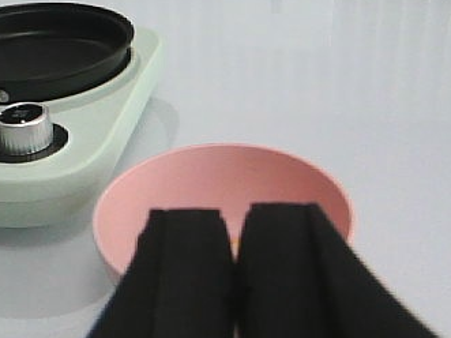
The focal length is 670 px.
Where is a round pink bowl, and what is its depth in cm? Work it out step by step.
Location: (225, 177)
Opposite edges: (92, 222), (334, 180)
Apparent span = sqrt((334 - 92)^2 + (222 - 180)^2) = 246 px
Real span: about 13.0 cm
Distance from the camera = focal length * real span / apparent span = 670 * 13.0 / 246 = 35.4 cm
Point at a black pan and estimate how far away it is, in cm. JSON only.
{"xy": [25, 52], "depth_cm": 54.5}
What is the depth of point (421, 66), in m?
0.654
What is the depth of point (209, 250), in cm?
9.9
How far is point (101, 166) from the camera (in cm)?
39.4
